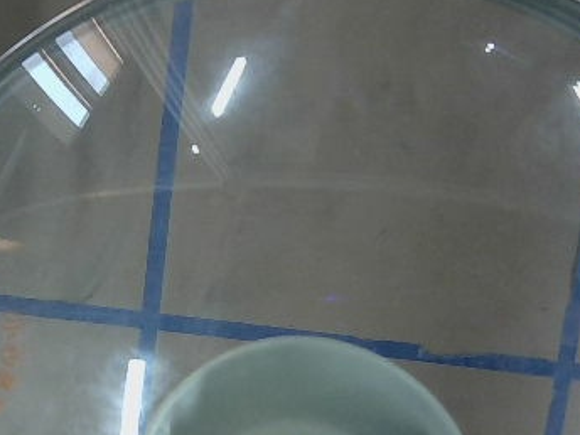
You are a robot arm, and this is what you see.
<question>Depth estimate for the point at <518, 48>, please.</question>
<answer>around 8.2 inches</answer>
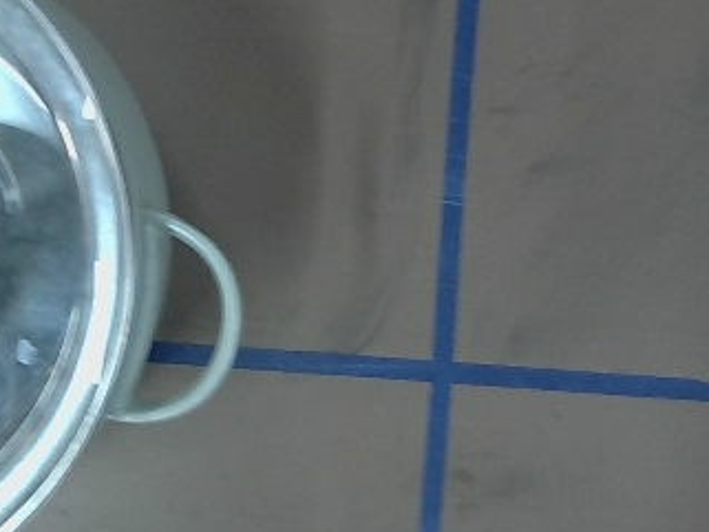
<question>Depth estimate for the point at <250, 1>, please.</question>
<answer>around 17.7 inches</answer>
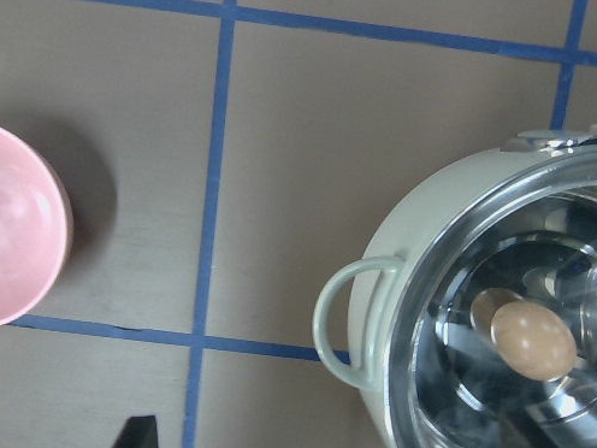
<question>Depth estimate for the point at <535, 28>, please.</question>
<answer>around 16.7 inches</answer>
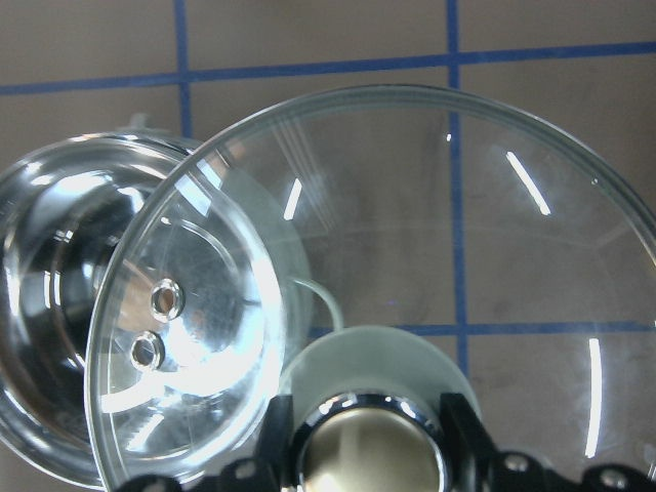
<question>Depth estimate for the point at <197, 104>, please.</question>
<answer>around 17.1 inches</answer>
